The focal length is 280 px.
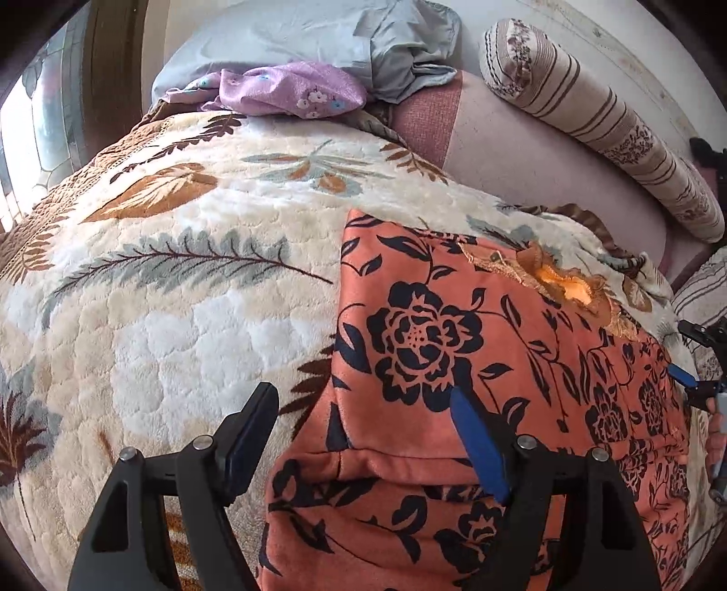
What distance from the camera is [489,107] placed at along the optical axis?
13.13 inches

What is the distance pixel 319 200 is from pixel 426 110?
0.294 metres

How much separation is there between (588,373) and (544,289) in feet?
0.302

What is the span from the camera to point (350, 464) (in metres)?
0.107

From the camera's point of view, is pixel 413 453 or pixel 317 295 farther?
pixel 317 295

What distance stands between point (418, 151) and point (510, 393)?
40.2cm

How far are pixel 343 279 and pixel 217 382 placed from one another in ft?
0.307

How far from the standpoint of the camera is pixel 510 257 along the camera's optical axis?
0.799ft

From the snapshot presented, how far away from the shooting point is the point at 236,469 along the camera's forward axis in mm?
69

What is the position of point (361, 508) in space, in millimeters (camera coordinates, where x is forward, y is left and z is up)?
(101, 0, -86)

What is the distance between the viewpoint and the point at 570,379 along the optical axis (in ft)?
0.509

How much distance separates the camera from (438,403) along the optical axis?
12.9cm

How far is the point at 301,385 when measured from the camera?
13.8 cm

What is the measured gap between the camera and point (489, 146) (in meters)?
0.363

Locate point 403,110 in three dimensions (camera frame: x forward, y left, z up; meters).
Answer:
(0.375, -0.068, 0.338)

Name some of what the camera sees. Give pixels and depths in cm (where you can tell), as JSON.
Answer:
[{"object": "lilac floral cloth", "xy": [291, 92], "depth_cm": 28.1}, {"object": "pink sheet", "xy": [522, 154], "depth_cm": 35.7}, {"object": "plush leaf-patterned blanket", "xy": [182, 291], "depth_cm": 15.5}, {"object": "striped bolster", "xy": [604, 122]}]

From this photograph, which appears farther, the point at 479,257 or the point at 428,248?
the point at 479,257
